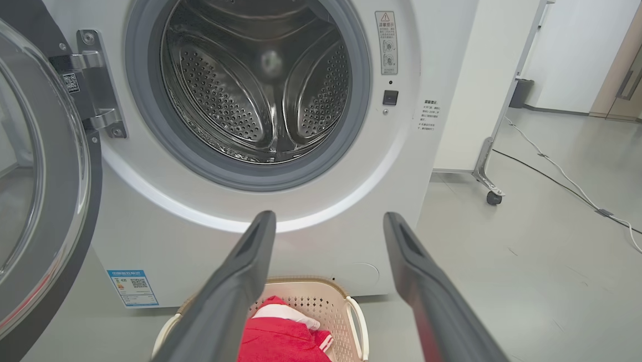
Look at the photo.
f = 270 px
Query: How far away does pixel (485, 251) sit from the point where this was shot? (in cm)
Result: 79.8 cm
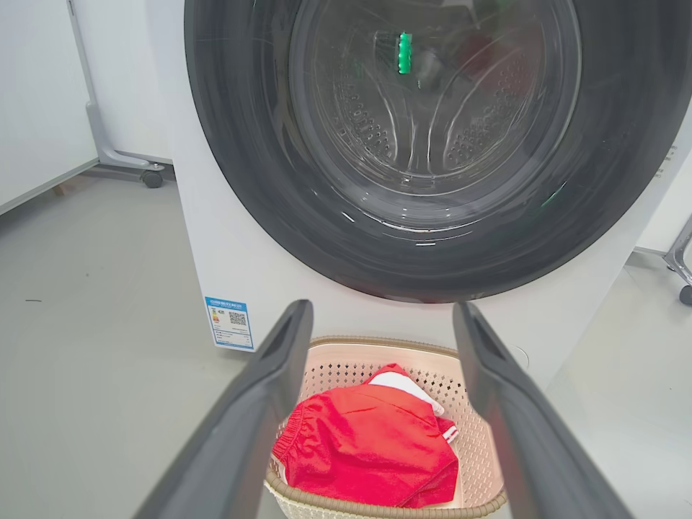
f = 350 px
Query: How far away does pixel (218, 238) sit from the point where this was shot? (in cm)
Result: 50.1 cm
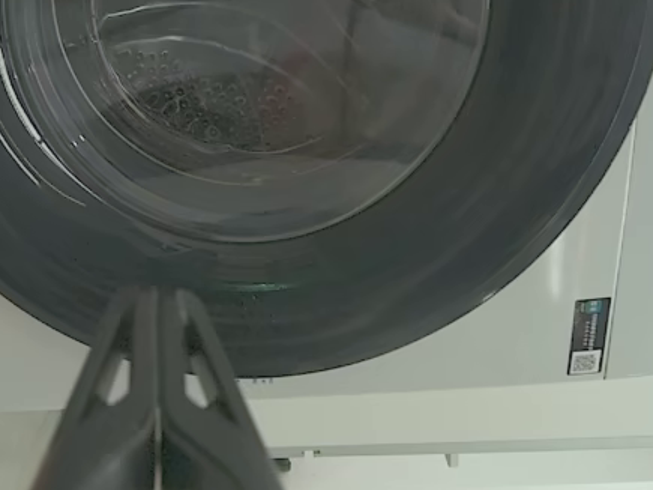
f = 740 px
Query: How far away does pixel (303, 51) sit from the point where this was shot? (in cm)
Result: 49.5 cm
